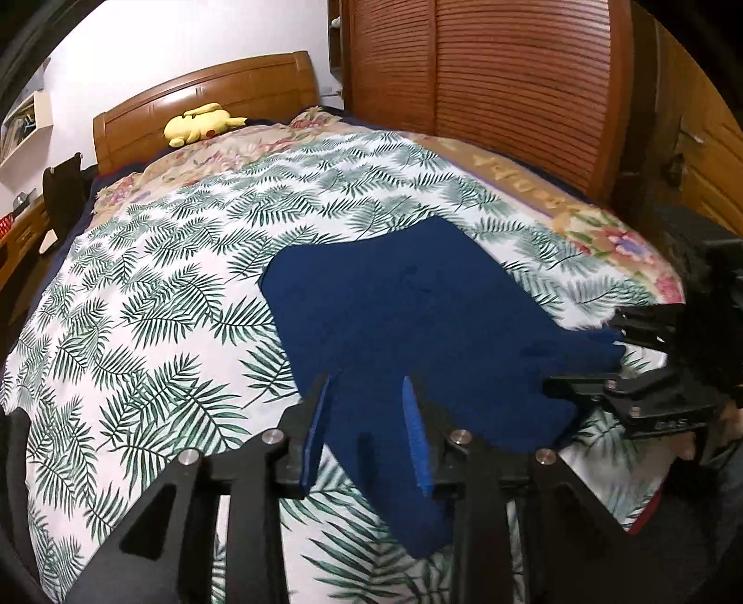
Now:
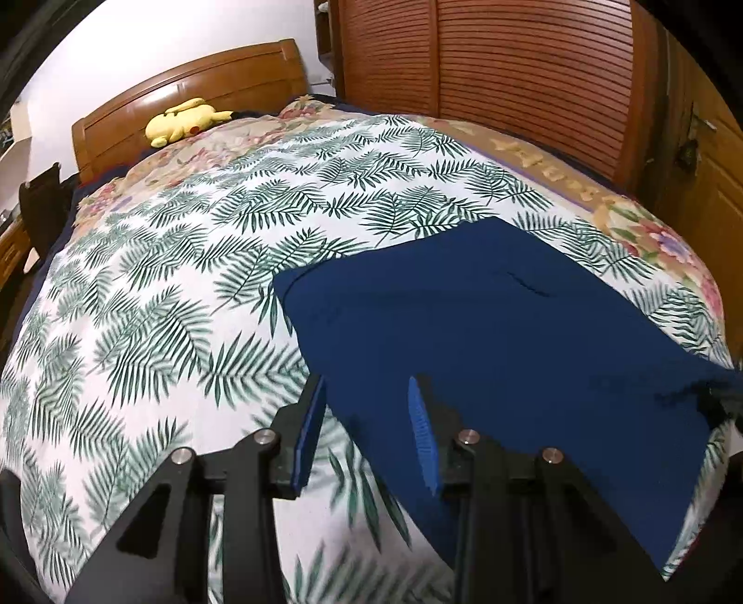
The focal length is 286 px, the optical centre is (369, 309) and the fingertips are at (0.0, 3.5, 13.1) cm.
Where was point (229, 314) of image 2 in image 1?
[238, 284]
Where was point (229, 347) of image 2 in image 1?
[236, 306]
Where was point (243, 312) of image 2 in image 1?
[249, 283]
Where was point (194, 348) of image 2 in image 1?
[209, 306]
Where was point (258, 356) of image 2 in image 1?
[257, 312]
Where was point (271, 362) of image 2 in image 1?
[266, 317]
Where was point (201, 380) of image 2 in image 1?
[213, 327]
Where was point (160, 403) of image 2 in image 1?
[178, 343]
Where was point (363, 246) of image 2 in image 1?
[345, 240]
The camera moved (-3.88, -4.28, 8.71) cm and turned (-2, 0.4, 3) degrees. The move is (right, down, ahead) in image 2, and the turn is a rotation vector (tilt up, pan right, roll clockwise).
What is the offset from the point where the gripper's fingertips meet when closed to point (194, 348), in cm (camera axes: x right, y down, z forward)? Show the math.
Match in image 1: (209, 306)
Lens distortion: too large to triangulate
Depth by eye ~ 24.7 cm
Right of the camera ~ -17.6 cm
Down from the camera ~ 3.9 cm
From the fingertips = (right, down, depth) - fingertips = (-17.6, 3.9, 24.7) - (0.0, 3.5, 13.1) = (-17.6, 0.4, 11.6) cm
Between the fingers? no
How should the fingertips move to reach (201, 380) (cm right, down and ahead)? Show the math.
Match in image 1: (213, 327)
Lens distortion: too large to triangulate
Depth by eye ~ 22.1 cm
Right of the camera ~ -15.2 cm
Down from the camera ~ 6.5 cm
From the fingertips = (right, down, depth) - fingertips = (-15.2, 6.5, 22.1) - (0.0, 3.5, 13.1) = (-15.2, 3.0, 9.0) cm
Between the fingers? no
